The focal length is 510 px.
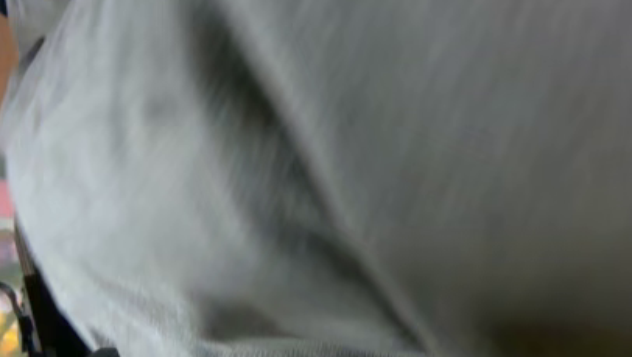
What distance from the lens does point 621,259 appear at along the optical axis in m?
0.074

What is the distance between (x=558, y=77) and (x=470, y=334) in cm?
4.6

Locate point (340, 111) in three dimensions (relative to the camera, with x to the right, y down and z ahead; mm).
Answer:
(5, -14, 105)

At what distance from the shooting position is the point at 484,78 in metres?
0.086

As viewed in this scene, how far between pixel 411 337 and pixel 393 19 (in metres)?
0.062

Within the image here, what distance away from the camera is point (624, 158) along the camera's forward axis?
0.073 meters

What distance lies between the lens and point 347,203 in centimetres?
10.6

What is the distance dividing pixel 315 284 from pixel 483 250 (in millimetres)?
39

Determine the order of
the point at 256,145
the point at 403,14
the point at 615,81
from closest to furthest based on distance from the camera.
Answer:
1. the point at 615,81
2. the point at 403,14
3. the point at 256,145

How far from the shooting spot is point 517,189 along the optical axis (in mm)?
84

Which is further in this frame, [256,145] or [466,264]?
[256,145]

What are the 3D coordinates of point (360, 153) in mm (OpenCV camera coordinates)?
(9, -5, 103)

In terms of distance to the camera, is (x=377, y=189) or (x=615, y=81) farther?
(x=377, y=189)

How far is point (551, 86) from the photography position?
0.079 m

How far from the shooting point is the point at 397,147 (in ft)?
0.323

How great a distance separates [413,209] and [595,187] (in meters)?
0.031

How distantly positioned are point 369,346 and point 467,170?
0.146 feet

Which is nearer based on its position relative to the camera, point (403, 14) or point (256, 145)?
point (403, 14)

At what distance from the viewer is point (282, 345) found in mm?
122

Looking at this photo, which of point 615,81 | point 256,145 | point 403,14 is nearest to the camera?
point 615,81

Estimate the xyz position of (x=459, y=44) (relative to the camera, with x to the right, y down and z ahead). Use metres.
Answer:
(0.024, -0.023, 0.089)

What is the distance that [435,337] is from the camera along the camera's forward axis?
0.097 m
